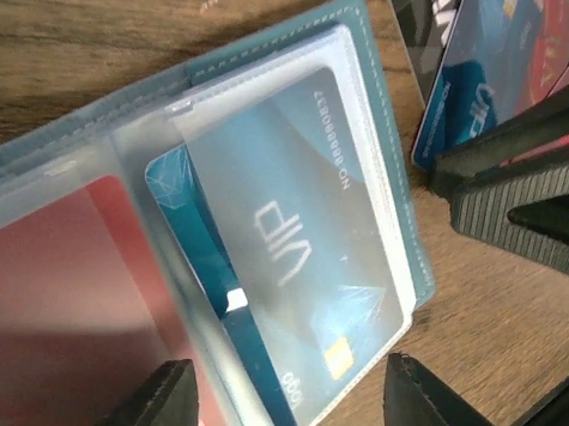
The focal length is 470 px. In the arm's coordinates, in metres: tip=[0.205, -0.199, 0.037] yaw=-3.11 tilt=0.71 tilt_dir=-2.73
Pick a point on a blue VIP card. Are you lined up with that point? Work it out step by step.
Blue VIP card: pixel (295, 271)
Where the gripper would land, going straight down: (240, 351)
Offset right in the picture ≈ 0.017 m
Offset up in the picture ≈ 0.015 m
Picture right, in the arm's axes = (cos(yaw), sin(yaw)) = (cos(-3.11), sin(-3.11)) = (-1.000, -0.032)
Picture up, in the arm's axes = (-sin(yaw), cos(yaw)) = (0.032, -1.000)
Move = offset right × picture right + offset up × picture up = 0.017 × (-1.000, -0.032) + 0.015 × (0.032, -1.000) = (-0.017, -0.016) m
Target = tip + move = (0.205, -0.199) + (-0.017, -0.016) = (0.188, -0.215) m
Distance to move = √((-0.017)² + (-0.016)²) = 0.023 m
Lined up (within 0.02 m)? 0.023 ≥ 0.02, so no
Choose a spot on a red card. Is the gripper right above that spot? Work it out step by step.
Red card: pixel (32, 294)
Where the gripper would land, going straight down: (240, 351)
Offset right in the picture ≈ -0.042 m
Offset up in the picture ≈ 0.024 m
Picture right, in the arm's axes = (cos(yaw), sin(yaw)) = (cos(-3.11), sin(-3.11)) = (-1.000, -0.032)
Picture up, in the arm's axes = (-sin(yaw), cos(yaw)) = (0.032, -1.000)
Move = offset right × picture right + offset up × picture up = -0.042 × (-1.000, -0.032) + 0.024 × (0.032, -1.000) = (0.043, -0.023) m
Target = tip + move = (0.205, -0.199) + (0.043, -0.023) = (0.248, -0.222) m
Distance to move = √(0.043² + (-0.023)²) = 0.049 m
Lined up (within 0.02 m)? 0.049 ≥ 0.02, so no
